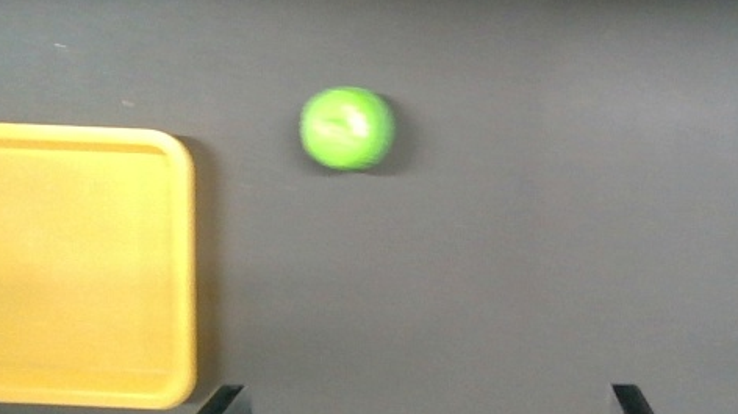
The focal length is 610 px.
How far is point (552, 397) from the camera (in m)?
0.598
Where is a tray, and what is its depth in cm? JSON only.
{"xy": [64, 269], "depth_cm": 57.9}
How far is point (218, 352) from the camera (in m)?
0.592
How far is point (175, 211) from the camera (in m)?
0.552
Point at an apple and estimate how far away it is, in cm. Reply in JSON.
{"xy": [347, 128], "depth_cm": 50.5}
